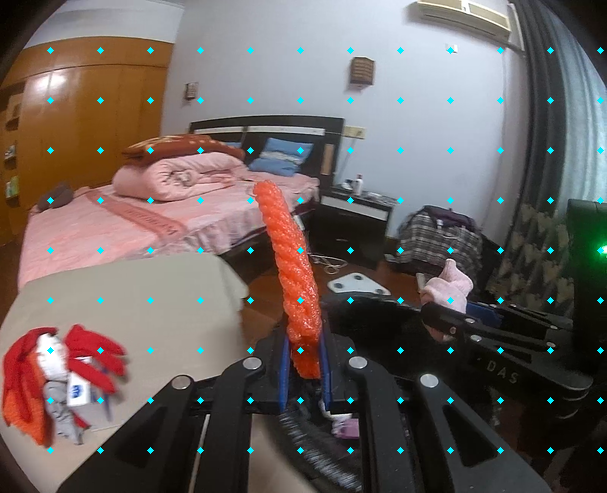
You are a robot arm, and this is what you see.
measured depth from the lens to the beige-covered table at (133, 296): 13.1 inches
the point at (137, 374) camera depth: 8.3 inches
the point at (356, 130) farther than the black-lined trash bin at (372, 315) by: 47.8 inches
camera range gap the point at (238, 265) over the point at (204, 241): 8.8 inches
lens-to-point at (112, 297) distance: 12.4 inches
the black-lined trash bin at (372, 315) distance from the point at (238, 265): 34.5 inches
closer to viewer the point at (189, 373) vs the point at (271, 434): the point at (271, 434)
